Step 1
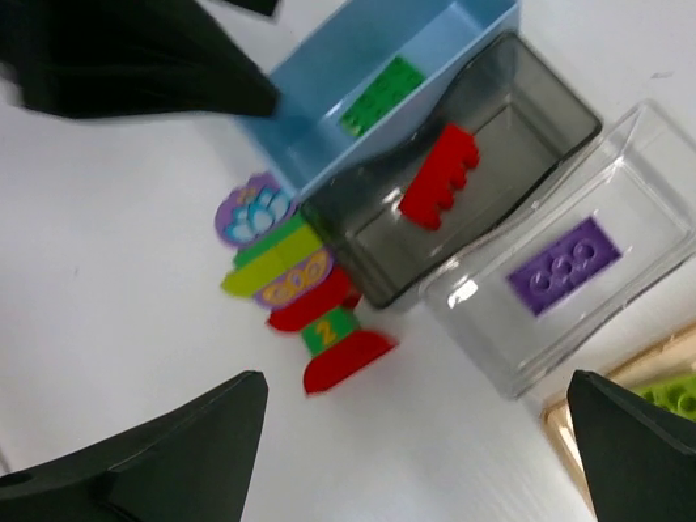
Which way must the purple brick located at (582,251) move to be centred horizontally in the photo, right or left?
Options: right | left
left
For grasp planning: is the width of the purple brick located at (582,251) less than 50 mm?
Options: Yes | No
Yes
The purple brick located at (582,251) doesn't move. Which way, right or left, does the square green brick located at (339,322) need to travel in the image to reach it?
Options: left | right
right
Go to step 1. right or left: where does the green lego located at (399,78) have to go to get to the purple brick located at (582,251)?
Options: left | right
right
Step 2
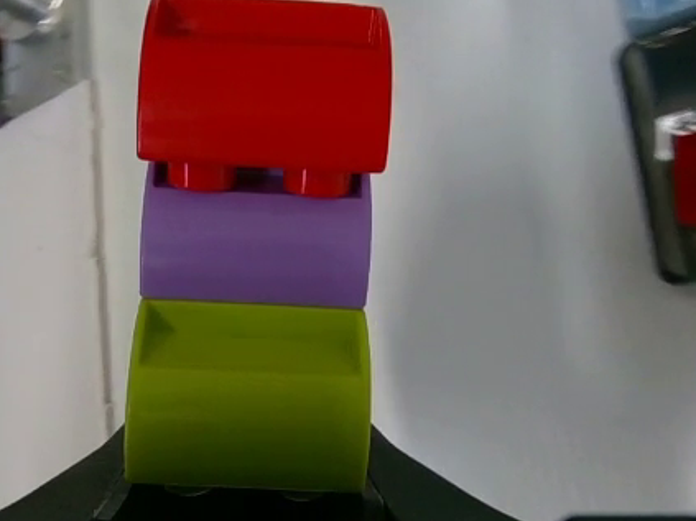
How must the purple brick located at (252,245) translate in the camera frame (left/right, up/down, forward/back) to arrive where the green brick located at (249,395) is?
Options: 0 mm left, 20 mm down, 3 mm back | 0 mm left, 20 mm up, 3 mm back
0 mm left, 20 mm down, 3 mm back
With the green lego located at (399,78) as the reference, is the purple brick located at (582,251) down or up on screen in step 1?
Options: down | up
down
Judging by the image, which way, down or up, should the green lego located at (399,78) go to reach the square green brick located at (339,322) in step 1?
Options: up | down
down
